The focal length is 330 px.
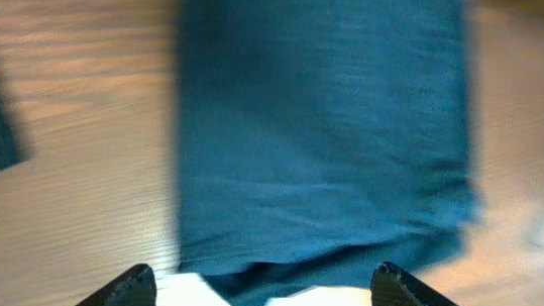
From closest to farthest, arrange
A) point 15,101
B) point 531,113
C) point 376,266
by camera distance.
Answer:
point 15,101 → point 376,266 → point 531,113

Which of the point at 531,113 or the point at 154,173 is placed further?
the point at 531,113

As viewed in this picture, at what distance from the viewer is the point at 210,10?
25.7 cm

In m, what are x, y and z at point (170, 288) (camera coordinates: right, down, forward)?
(-0.083, 0.110, 0.260)

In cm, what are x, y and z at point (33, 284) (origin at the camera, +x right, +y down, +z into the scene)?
(-18.3, 10.1, 24.2)

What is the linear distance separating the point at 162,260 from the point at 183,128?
0.107m

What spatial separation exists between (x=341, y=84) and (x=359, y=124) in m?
0.037

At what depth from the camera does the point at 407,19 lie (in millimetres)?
287

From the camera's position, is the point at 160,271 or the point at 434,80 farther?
the point at 434,80

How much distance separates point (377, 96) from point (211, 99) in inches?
5.52

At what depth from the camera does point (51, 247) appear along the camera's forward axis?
244 millimetres

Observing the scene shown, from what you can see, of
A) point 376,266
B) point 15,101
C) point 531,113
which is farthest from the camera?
point 531,113

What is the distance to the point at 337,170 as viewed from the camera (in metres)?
0.279

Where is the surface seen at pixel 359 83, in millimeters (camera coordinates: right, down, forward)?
(74, -58, 279)

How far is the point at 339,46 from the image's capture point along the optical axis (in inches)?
10.82

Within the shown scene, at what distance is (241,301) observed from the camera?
10.38 inches

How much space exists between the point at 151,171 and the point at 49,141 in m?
0.077

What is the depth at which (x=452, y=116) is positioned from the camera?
0.300 metres

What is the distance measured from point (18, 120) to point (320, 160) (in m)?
0.233

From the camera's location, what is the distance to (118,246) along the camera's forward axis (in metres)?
0.252

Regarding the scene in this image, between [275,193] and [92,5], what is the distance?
20.0 cm

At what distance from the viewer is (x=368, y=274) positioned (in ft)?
0.929

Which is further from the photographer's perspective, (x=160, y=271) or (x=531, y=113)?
(x=531, y=113)
